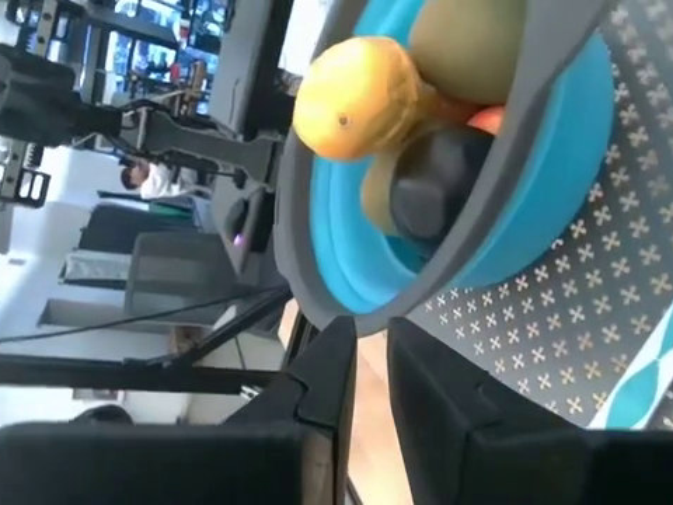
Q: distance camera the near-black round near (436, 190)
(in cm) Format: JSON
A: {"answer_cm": 17.2}
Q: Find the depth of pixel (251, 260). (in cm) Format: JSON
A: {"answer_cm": 108.0}
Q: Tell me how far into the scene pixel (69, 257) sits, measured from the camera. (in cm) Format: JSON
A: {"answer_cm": 493.2}
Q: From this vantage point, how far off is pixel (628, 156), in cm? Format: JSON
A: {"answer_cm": 17.3}
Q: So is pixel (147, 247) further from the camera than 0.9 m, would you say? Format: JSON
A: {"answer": true}
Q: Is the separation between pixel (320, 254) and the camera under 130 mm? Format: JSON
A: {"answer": false}
